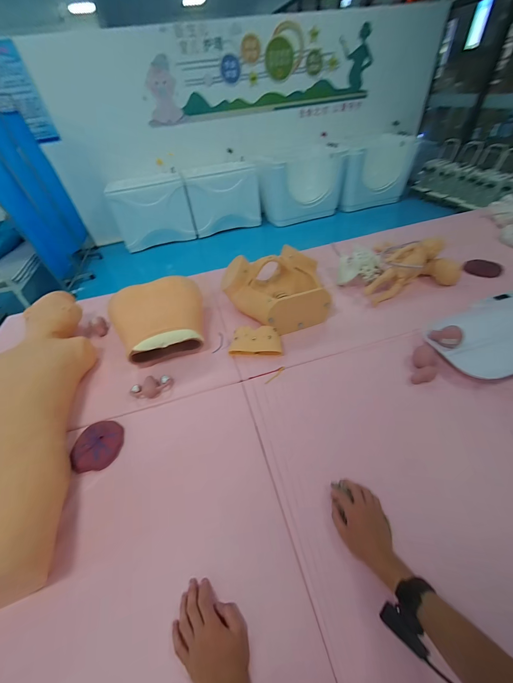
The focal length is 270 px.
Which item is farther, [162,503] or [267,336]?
[267,336]

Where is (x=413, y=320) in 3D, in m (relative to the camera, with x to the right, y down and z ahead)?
(0.613, -0.081, 1.043)

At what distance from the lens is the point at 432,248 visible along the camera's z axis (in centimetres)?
116.9

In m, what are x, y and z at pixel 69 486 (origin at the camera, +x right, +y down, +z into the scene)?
(-0.466, 0.362, 0.663)

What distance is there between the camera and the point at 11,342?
44.30 inches

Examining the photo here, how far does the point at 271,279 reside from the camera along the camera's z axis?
1.25 meters

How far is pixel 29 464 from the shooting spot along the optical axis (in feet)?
2.03

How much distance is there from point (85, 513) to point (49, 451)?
17.6 centimetres

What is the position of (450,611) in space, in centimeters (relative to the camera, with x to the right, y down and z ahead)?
(29.1, 40.6, 40.0)

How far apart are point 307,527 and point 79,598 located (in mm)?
490

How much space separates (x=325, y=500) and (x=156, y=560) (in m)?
0.41

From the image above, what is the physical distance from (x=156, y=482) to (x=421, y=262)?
4.084 ft

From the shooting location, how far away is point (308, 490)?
62.0 centimetres

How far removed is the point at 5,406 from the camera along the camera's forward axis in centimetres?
63.5

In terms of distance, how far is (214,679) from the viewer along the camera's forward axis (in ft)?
1.39

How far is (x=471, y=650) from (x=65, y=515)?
0.79 meters

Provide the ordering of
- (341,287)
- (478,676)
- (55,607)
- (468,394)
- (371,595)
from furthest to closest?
(341,287) → (468,394) → (55,607) → (371,595) → (478,676)

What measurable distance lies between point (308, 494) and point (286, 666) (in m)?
0.27

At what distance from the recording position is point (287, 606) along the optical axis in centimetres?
50.7

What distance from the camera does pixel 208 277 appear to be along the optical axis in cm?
124.6

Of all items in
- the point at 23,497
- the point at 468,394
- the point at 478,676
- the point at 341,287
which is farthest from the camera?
the point at 341,287

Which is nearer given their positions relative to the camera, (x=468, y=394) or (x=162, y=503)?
(x=162, y=503)
